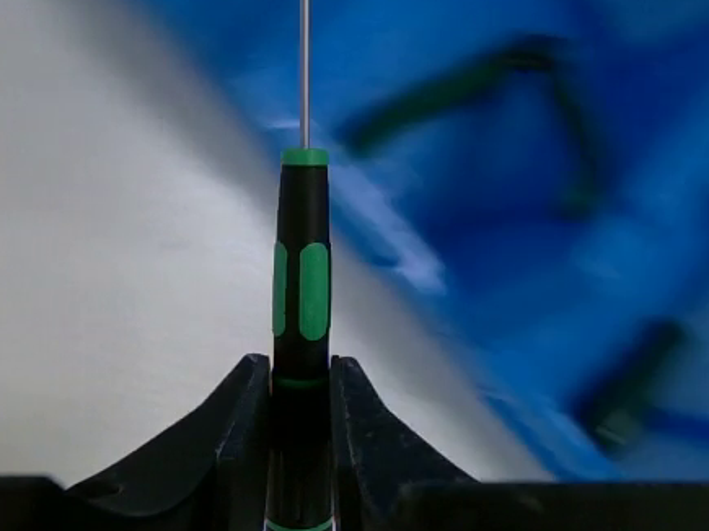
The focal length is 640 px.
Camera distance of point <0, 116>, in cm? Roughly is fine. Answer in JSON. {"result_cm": 26}
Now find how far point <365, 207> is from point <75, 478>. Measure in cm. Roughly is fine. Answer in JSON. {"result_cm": 17}
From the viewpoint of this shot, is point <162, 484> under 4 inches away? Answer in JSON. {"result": true}
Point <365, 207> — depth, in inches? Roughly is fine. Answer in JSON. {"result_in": 10}
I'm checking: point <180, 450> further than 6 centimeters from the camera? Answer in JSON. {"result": true}
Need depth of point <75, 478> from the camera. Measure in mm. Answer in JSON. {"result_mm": 264}
